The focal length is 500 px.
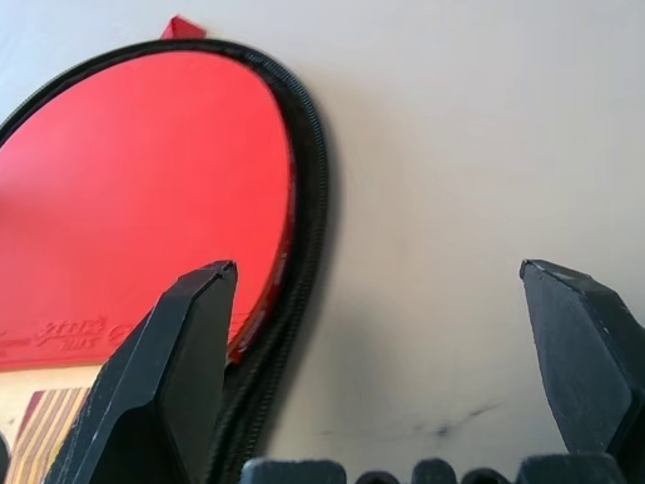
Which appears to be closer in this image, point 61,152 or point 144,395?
point 144,395

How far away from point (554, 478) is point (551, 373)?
4.8cm

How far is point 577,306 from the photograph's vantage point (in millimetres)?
94

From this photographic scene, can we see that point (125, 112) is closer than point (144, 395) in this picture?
No

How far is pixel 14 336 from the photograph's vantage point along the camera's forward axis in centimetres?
18.0

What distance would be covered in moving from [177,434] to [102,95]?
197mm

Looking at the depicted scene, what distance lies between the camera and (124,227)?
19.2cm

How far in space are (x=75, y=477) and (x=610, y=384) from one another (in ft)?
0.270

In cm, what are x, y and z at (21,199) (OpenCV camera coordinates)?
(-13.0, -1.8, 21.6)

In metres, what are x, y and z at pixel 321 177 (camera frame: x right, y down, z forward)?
(0.000, -0.023, 0.181)

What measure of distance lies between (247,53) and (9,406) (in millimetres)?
165

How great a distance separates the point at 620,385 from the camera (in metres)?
0.077

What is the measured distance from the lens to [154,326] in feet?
0.294

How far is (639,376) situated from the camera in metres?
0.076

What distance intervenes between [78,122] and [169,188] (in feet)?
0.235

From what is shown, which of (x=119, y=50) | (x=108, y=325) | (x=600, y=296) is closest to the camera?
(x=600, y=296)

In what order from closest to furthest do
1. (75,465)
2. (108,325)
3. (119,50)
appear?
(75,465), (108,325), (119,50)

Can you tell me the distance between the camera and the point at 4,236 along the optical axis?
209 mm

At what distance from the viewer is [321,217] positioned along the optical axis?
174 millimetres

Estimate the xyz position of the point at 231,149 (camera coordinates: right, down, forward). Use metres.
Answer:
(-0.035, -0.036, 0.193)

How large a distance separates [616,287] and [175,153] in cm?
16.4

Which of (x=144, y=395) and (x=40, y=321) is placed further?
(x=40, y=321)

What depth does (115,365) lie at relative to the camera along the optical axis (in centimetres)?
8.2
